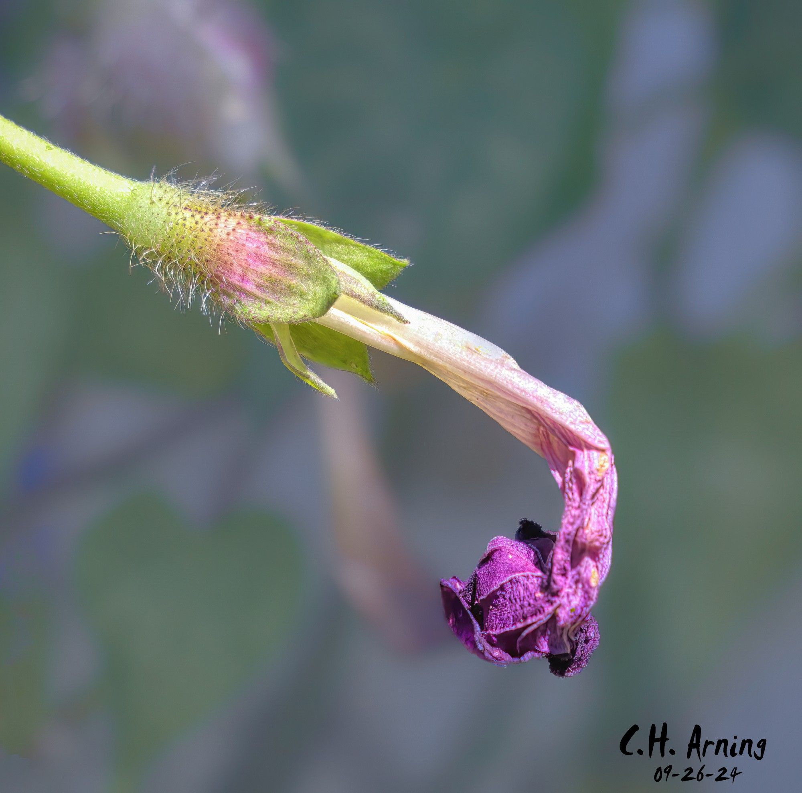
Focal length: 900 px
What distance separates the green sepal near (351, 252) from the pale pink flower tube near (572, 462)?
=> 22 mm.
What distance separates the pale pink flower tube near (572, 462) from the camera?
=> 66 mm.
